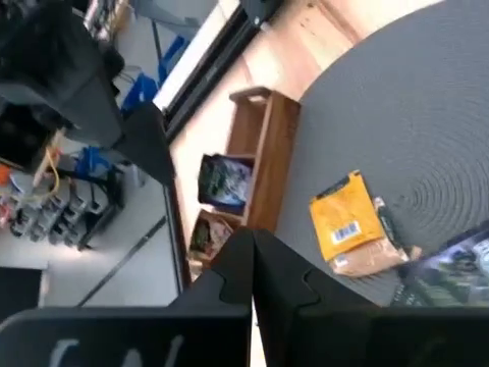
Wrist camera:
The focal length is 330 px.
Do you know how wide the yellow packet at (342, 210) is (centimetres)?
6.2 cm
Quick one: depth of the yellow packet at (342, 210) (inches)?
13.1 in
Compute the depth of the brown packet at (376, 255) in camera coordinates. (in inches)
11.7 in
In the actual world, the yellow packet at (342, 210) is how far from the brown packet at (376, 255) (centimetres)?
5.5 cm
